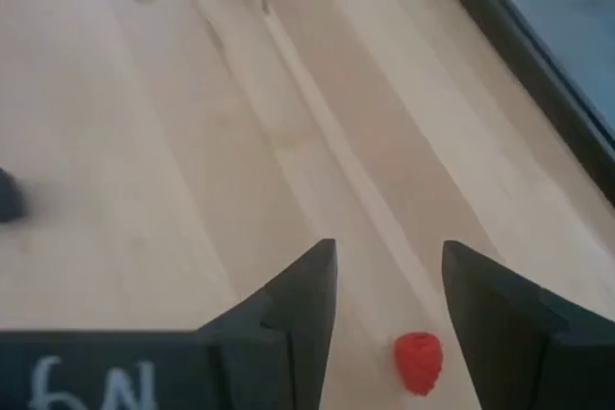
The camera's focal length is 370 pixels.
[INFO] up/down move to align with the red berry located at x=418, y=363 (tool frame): Down: 0.066 m
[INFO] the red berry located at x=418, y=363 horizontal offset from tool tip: Right: 0.018 m
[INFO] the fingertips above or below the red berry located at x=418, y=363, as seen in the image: Above
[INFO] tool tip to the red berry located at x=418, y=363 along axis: 0.033 m
